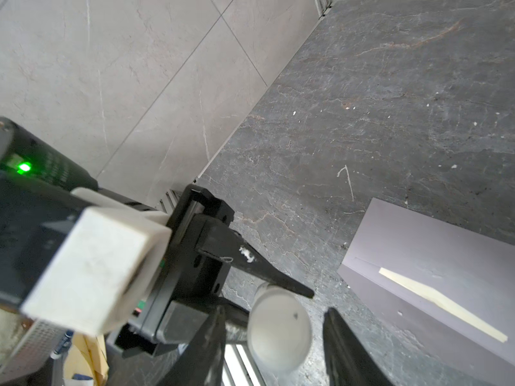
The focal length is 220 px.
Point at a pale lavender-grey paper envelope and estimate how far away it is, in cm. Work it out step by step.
Pixel: (464, 267)
Opposite edges: (440, 359), (482, 235)
Apparent span = sqrt((482 - 440)^2 + (359 - 235)^2) = 131 px
Actual span ≈ 14.5 cm
Distance = focal length * actual span / apparent span = 220 * 14.5 / 131 = 24.4 cm
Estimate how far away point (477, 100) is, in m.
0.323
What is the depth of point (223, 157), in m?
0.605
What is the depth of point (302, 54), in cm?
59.8
